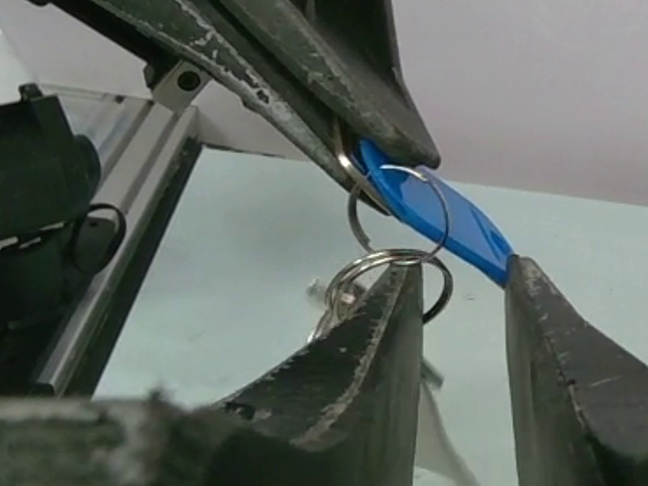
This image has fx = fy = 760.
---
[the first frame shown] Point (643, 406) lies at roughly 0.07 m from the camera.
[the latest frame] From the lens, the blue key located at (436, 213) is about 0.13 m away.
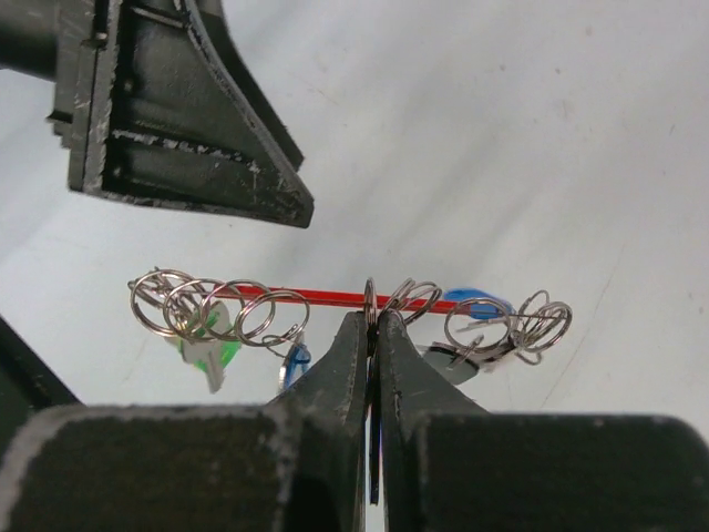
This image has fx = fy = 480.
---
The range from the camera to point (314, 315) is 0.36 m.
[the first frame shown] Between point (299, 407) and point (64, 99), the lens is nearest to point (299, 407).
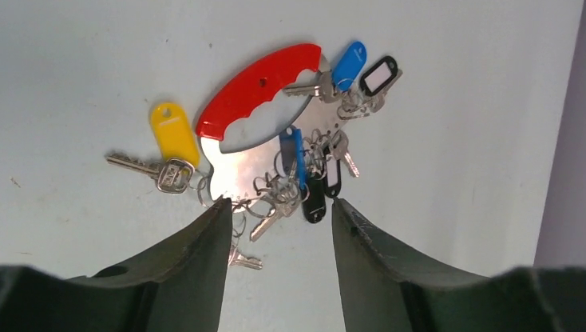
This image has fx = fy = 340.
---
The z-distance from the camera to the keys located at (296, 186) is 0.29 m.
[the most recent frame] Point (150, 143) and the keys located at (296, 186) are 0.12 m apart.
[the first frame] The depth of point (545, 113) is 0.74 m.
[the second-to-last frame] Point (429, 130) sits 0.40 m from the camera.
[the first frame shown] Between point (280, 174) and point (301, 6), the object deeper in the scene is point (280, 174).
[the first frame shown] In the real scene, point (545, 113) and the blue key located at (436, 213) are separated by 0.66 m, point to point.
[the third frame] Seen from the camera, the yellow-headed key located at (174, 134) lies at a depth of 0.22 m.
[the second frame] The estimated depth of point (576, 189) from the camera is 0.37 m.
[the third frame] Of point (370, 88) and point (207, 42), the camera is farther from point (370, 88).
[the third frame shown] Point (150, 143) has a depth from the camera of 0.21 m.
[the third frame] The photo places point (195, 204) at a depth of 0.24 m.
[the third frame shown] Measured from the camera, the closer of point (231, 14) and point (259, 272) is point (231, 14).
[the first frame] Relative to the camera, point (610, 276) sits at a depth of 0.62 m.
